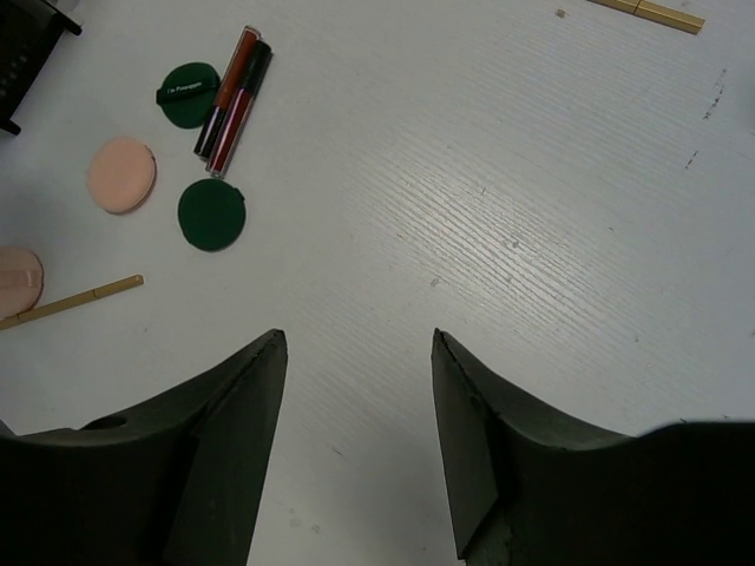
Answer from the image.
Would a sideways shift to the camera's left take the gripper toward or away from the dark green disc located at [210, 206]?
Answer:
Toward.
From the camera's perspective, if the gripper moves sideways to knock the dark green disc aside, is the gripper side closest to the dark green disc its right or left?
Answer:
Left.
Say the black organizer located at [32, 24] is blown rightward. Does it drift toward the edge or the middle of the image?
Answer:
The middle.
